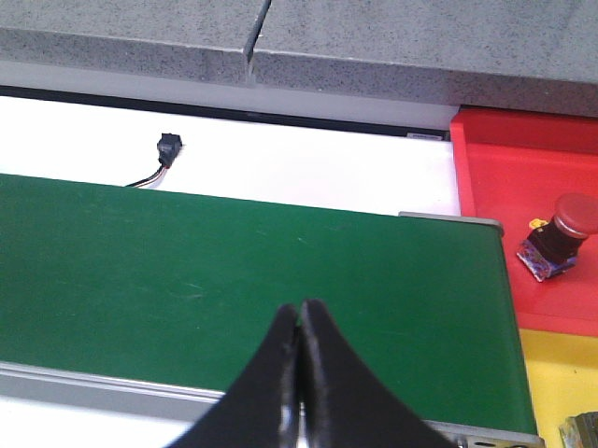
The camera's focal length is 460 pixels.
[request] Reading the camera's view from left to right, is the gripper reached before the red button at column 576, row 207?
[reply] yes
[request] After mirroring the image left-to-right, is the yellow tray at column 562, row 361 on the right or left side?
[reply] left
